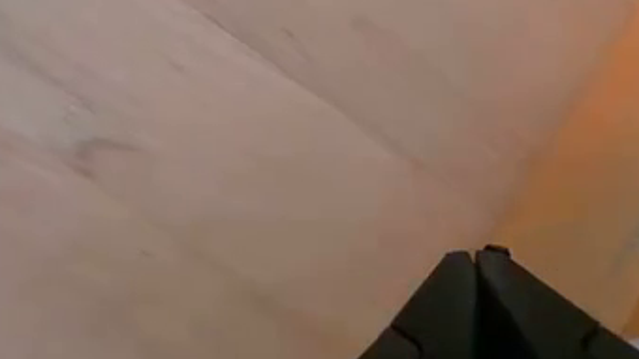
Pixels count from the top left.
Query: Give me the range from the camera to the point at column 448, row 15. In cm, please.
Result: 15.4 centimeters.
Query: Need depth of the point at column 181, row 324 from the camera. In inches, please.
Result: 5.9 inches.
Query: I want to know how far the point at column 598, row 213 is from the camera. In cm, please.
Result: 15.6 centimeters.
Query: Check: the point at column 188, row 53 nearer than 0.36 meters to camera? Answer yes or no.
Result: Yes.
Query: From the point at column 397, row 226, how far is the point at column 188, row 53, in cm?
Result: 6.5 centimeters.
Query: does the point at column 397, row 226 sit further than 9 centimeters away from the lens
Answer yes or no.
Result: Yes.
